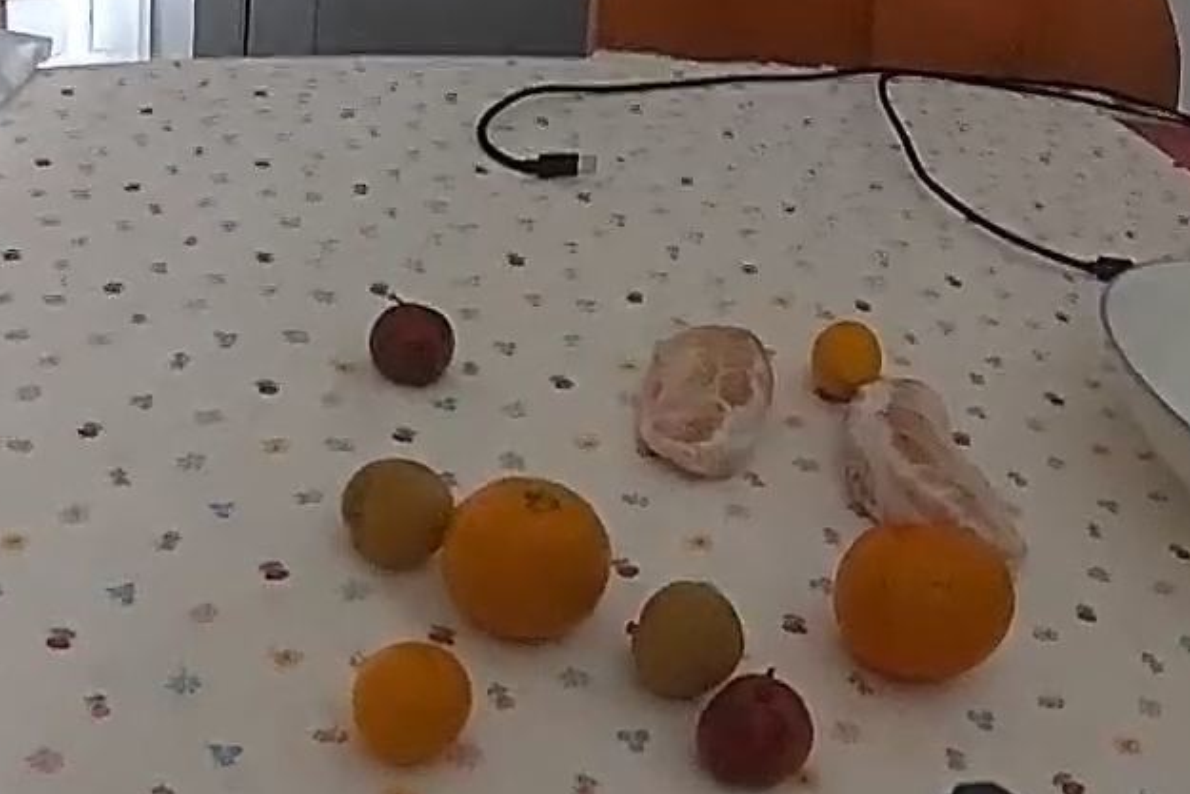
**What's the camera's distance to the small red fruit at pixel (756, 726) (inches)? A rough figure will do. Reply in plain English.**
Looking through the camera, the small red fruit at pixel (756, 726) is about 12 in away.

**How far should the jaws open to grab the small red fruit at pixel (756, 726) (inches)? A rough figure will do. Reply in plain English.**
The breadth of the small red fruit at pixel (756, 726) is about 1 in.

